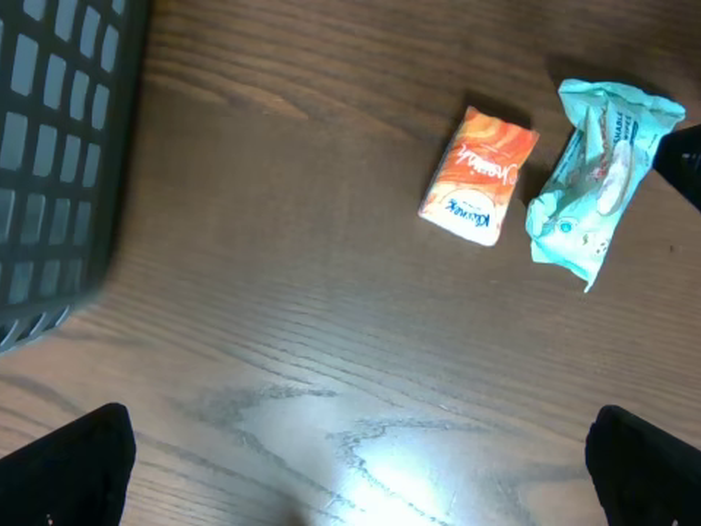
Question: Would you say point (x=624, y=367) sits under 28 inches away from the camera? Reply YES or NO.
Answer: YES

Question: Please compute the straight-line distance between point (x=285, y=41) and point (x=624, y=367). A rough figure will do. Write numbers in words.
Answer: Thirteen inches

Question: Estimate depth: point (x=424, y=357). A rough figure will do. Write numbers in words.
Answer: Thirteen inches

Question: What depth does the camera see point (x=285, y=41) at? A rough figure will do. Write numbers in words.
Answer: Thirteen inches

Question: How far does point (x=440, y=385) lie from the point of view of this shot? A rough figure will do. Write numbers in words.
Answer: Thirteen inches

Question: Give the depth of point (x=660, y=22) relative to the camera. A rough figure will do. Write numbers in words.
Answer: Twelve inches

